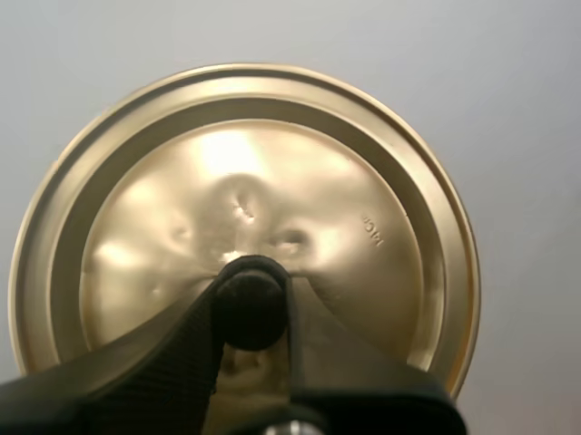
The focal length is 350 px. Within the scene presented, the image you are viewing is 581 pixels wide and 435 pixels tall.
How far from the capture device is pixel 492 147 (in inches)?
14.17

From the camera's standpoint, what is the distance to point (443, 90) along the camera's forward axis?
1.101 feet

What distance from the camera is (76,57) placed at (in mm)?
296

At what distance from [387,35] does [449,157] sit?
132mm

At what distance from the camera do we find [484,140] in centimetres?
35.7

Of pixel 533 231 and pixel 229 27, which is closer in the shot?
pixel 229 27

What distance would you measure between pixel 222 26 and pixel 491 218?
0.327m

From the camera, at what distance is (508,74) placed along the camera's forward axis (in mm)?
341

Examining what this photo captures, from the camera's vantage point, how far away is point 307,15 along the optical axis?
1.011ft

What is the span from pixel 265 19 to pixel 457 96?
194 millimetres

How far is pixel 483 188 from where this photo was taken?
14.53 inches

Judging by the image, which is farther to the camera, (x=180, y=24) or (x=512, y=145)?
(x=512, y=145)

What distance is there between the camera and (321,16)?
310 millimetres

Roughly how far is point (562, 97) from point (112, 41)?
0.431 meters

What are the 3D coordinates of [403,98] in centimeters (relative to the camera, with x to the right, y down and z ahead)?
(10.0, -11.1, 33.0)

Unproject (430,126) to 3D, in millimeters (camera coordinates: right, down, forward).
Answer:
(130, -88, 342)
